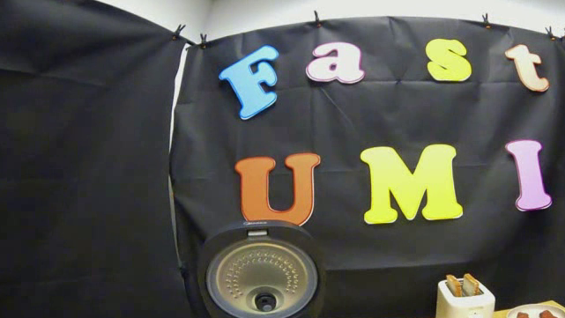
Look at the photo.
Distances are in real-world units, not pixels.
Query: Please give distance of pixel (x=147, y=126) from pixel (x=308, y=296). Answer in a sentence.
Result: The vector from pixel (x=147, y=126) to pixel (x=308, y=296) has a length of 885 mm.
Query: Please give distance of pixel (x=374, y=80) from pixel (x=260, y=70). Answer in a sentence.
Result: The vector from pixel (x=374, y=80) to pixel (x=260, y=70) has a length of 452 mm.
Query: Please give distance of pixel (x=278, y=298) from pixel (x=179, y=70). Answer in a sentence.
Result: The vector from pixel (x=278, y=298) to pixel (x=179, y=70) has a length of 1155 mm.
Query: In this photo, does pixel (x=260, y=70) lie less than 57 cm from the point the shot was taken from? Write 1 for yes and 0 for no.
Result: 0
